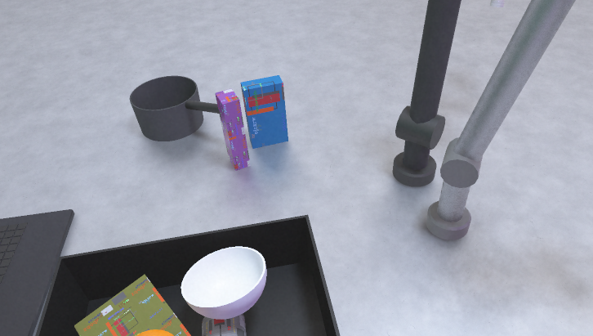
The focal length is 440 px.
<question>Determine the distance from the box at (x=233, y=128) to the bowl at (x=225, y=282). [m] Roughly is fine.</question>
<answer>That's roughly 0.36 m.</answer>
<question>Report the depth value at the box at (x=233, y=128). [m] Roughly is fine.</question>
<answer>I'd estimate 0.94 m.</answer>
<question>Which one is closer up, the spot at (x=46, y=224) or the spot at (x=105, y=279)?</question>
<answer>The spot at (x=105, y=279).</answer>
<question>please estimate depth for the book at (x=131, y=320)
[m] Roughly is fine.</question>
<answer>Approximately 0.64 m.</answer>
